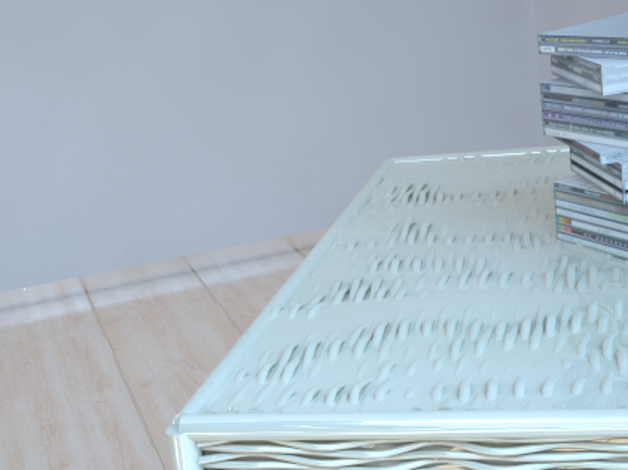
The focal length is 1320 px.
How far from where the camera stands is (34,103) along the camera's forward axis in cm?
285

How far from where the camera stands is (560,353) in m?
0.90

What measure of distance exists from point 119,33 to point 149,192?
354 mm

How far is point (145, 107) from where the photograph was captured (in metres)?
2.92

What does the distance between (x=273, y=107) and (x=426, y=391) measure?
7.15ft

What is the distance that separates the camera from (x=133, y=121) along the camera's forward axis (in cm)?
292

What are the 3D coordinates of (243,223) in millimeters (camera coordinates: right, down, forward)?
(-163, -25, 3041)

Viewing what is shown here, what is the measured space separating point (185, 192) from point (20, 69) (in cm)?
45

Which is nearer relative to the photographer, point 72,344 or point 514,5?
point 72,344

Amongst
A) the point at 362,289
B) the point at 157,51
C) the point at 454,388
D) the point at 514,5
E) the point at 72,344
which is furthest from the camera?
the point at 514,5

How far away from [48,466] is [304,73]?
4.11 ft

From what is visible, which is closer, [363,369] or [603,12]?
[363,369]

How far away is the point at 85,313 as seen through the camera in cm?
283

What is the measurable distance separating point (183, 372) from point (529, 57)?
1.24 m

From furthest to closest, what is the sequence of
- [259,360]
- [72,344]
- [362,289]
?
[72,344], [362,289], [259,360]

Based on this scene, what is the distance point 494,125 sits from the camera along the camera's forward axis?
124 inches

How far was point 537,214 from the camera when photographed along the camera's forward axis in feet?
4.04

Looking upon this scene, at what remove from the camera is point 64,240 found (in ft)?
9.62

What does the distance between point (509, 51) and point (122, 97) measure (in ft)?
2.98

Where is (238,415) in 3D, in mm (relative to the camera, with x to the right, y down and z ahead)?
(-49, 117, 847)

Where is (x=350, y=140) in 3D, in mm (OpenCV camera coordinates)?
(83, -216, 3069)

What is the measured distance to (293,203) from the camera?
306cm
